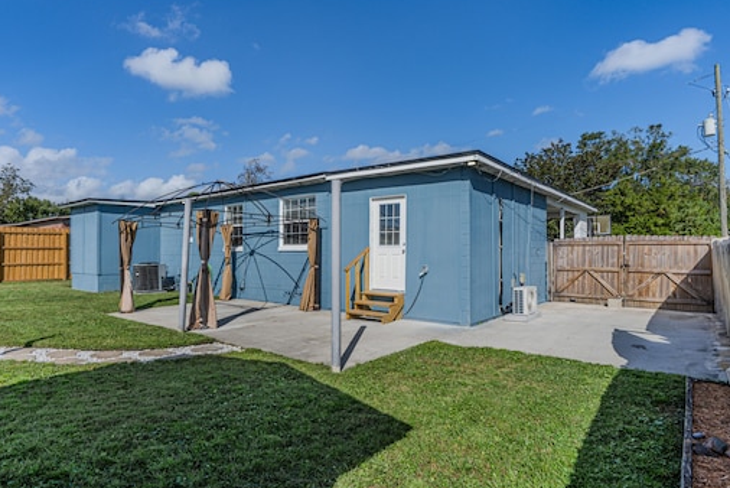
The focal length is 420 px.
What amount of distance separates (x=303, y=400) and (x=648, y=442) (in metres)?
2.55

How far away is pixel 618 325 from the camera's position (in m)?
7.78

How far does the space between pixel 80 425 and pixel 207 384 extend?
3.88 ft

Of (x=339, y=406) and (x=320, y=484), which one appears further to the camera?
(x=339, y=406)

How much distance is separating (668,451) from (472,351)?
2.90 m

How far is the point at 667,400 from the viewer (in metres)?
3.64

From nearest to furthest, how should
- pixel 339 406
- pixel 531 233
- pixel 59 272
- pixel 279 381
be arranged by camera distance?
pixel 339 406
pixel 279 381
pixel 531 233
pixel 59 272

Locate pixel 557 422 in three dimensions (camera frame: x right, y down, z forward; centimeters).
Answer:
(146, 136, 320)

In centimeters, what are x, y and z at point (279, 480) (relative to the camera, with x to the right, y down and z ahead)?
(-49, 134, 229)

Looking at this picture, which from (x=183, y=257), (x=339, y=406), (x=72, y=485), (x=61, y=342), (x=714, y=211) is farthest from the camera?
(x=714, y=211)

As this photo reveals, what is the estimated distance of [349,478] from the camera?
2.33 metres

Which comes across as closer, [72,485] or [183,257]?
[72,485]

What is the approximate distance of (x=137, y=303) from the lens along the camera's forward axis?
10191mm

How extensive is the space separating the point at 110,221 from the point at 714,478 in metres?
15.2

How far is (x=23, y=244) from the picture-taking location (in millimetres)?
15242

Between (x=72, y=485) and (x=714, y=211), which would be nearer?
(x=72, y=485)

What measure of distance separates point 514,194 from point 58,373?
897 cm

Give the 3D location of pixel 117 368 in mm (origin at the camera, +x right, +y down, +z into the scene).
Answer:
(-2770, 1398, 4497)

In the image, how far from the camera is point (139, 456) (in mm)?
2487

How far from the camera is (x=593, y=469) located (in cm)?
248

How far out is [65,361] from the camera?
472cm

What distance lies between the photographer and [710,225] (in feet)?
57.9

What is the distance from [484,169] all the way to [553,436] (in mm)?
6010
